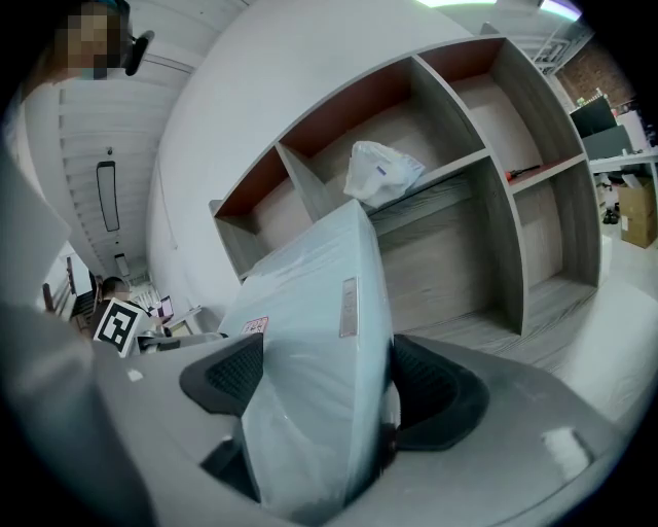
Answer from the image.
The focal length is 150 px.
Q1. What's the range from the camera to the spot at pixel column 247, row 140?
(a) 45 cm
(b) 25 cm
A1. a

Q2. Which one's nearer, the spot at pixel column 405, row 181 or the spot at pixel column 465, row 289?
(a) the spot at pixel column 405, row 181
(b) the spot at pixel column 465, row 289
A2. a

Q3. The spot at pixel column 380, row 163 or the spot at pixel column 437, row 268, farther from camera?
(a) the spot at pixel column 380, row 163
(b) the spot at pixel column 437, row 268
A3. b

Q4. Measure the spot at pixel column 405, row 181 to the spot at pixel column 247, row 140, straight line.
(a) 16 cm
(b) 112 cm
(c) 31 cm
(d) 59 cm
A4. d

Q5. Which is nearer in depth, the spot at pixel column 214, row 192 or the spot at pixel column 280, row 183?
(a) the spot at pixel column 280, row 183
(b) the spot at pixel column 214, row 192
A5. a

